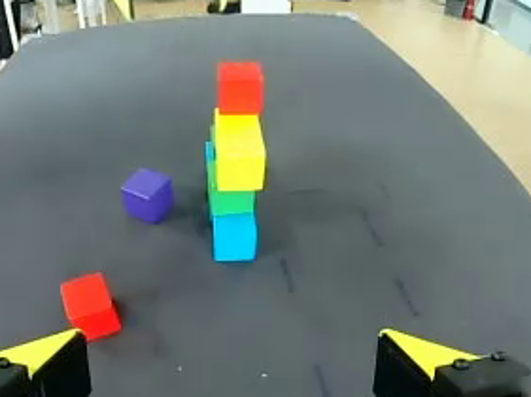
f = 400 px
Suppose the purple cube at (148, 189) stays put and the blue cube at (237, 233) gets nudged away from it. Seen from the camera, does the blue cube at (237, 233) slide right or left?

right

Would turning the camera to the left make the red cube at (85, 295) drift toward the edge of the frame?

no

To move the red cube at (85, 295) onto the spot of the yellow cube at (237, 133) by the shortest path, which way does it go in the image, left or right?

right

